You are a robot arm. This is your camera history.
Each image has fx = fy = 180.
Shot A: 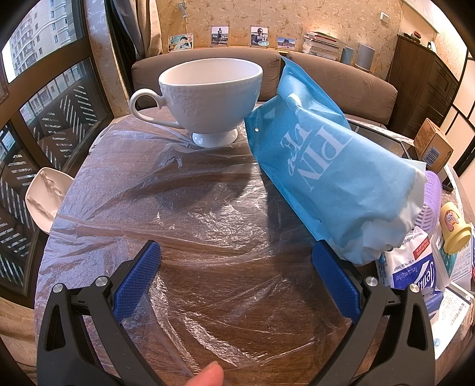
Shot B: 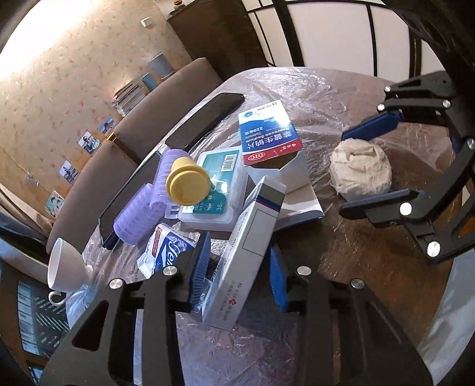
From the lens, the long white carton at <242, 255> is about 0.093 meters away.
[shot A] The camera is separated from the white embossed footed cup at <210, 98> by 0.113 meters.
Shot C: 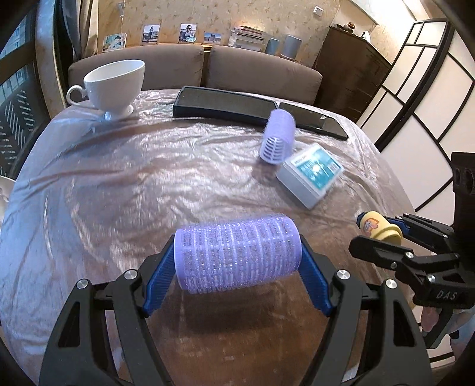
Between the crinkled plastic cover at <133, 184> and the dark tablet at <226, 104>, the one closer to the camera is the crinkled plastic cover.
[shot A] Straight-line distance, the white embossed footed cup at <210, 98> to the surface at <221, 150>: 0.060 meters.
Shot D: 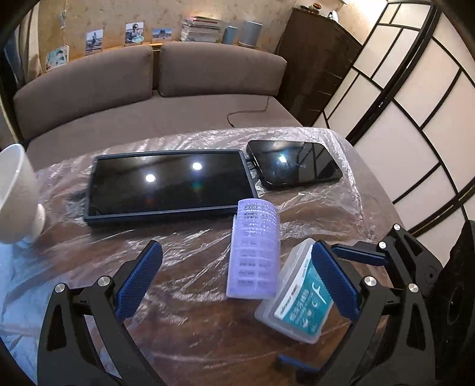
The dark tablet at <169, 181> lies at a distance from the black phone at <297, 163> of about 0.152 meters.
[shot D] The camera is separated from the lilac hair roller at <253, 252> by 0.110 meters.
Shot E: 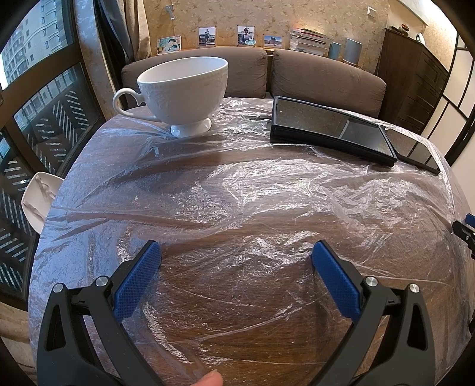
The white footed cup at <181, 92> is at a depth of 0.122 meters.
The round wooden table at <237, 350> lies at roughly 0.076 meters from the camera.
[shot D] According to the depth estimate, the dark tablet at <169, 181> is 0.149 meters from the camera.
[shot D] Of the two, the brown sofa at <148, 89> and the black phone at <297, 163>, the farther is the brown sofa.
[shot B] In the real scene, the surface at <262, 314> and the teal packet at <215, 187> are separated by 0.108 meters, point to point.
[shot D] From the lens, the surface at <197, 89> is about 1.019 meters away.
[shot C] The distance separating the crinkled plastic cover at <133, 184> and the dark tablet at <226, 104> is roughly 0.166 meters.
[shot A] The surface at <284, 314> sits 0.090 meters from the camera.
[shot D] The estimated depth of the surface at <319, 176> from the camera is 0.217 meters.
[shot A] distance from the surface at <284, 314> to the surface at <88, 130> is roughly 1.464 meters
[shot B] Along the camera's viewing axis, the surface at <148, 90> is 1.167 meters out.
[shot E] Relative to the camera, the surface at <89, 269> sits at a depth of 0.097 meters.
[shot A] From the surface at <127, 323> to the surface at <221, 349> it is 0.063 meters.
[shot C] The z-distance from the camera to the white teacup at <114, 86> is 0.146 meters.
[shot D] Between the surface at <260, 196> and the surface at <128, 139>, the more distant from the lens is the surface at <128, 139>.
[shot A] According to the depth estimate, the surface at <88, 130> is 0.923 meters from the camera.
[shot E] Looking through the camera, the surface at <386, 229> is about 0.119 meters away.
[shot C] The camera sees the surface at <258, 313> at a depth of 0.112 meters.
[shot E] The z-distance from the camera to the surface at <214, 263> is 0.108 meters.
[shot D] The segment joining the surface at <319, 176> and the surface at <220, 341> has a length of 0.212 meters.
